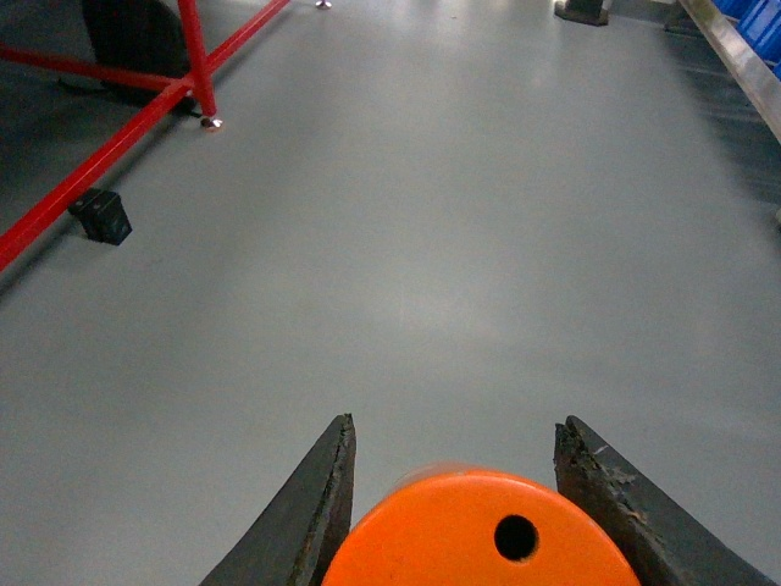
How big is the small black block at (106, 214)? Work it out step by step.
Real span ≈ 12.7 cm
Endpoints: (85, 230), (121, 204)
Span in the image = sqrt((121 - 85)^2 + (230 - 204)^2) = 44 px
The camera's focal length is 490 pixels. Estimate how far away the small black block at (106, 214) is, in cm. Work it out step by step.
Distance from the camera = focal length * real span / span in the image = 490 * 12.7 / 44 = 141.4 cm
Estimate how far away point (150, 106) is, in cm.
159.9
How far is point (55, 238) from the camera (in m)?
1.400
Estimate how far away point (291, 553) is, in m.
0.060
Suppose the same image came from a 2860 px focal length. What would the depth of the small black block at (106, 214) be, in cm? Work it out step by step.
Distance from the camera = focal length * real span / span in the image = 2860 * 12.7 / 44 = 825.5 cm
